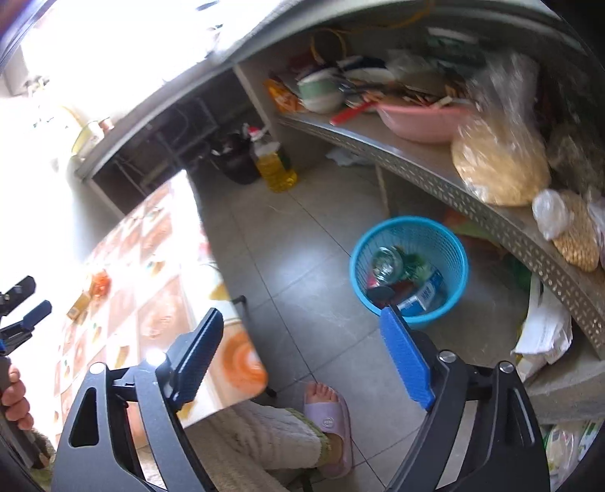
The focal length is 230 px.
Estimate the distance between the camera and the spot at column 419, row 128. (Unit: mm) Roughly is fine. Around 370 mm
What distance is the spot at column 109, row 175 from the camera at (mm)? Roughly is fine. Around 1141 mm
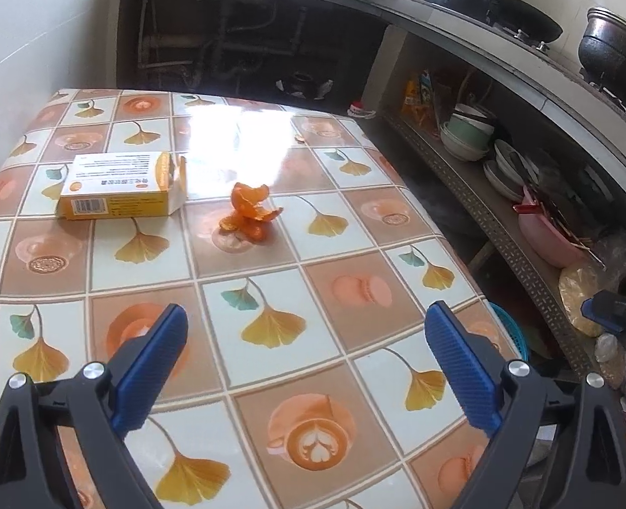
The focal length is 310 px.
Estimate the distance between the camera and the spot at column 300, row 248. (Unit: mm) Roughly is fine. Around 314 mm
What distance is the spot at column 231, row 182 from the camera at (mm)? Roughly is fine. Around 352 mm
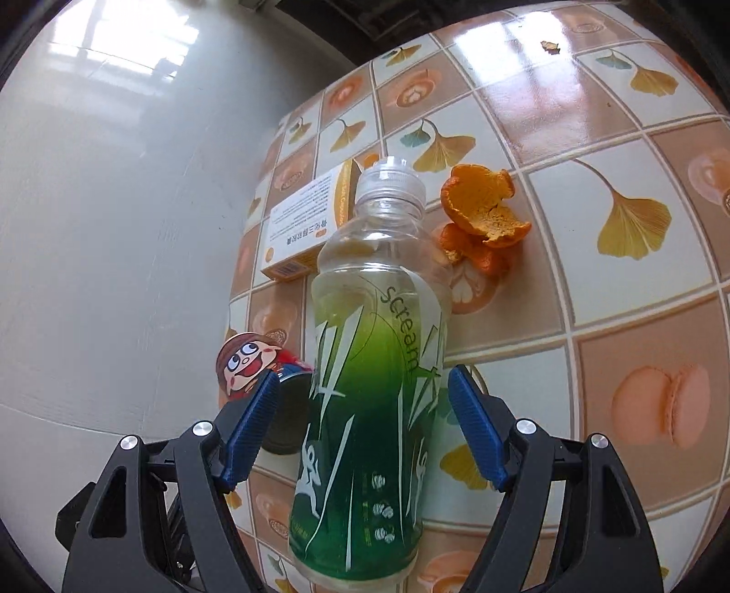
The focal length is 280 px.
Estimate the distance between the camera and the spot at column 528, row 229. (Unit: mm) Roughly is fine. Around 112 mm
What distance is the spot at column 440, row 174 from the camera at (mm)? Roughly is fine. Around 178 mm
